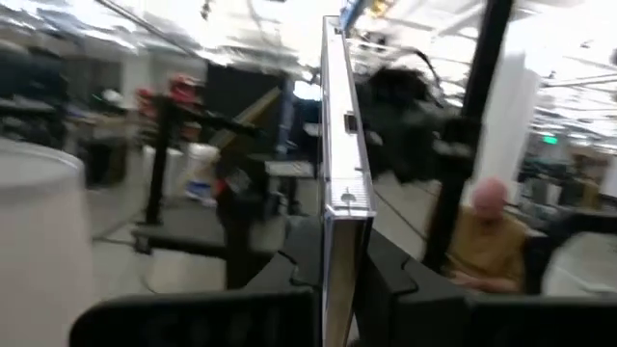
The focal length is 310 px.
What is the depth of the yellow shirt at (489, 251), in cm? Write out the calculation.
True size ≈ 31.7 cm
Opposite edges: (483, 276), (497, 221)
Size in the image = √((497 - 483)² + (276 - 221)²) = 57 px
Depth = focal length × true size / size in the image = 310 × 31.7 / 57 = 172.4 cm
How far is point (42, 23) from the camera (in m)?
4.17
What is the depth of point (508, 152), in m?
3.79
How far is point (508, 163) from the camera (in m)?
3.80
